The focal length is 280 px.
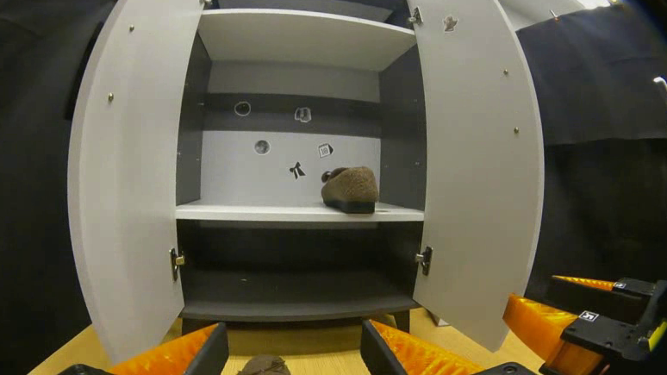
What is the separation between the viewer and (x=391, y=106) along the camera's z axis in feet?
2.243

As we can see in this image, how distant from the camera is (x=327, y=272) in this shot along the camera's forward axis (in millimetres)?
667

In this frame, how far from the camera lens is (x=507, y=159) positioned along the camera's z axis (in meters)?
0.332

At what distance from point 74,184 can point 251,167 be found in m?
0.542

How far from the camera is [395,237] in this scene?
2.114 ft

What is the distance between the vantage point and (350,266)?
2.362 ft

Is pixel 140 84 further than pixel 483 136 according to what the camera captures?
No

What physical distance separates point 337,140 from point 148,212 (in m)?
0.537

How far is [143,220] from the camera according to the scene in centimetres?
28.8

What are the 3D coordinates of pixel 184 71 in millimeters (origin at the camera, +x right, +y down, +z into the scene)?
(-256, -244, 400)

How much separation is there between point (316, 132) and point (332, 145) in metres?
0.058

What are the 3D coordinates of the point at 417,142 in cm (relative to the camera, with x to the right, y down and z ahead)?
(18.3, -11.1, 57.2)

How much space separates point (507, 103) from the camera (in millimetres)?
320

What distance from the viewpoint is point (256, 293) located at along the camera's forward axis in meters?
0.526

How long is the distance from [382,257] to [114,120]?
0.676 metres

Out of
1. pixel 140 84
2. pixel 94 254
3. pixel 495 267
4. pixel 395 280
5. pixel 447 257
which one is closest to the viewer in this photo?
pixel 94 254

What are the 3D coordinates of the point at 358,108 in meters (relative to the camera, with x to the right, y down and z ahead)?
(0.073, -0.254, 0.748)

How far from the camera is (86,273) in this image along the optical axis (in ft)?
0.514

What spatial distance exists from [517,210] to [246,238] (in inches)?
24.47

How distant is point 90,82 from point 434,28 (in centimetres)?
56.7

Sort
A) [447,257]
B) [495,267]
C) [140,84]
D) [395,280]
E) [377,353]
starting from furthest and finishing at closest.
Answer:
[395,280] → [447,257] → [495,267] → [140,84] → [377,353]

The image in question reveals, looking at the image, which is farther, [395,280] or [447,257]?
[395,280]

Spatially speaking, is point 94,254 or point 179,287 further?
point 179,287
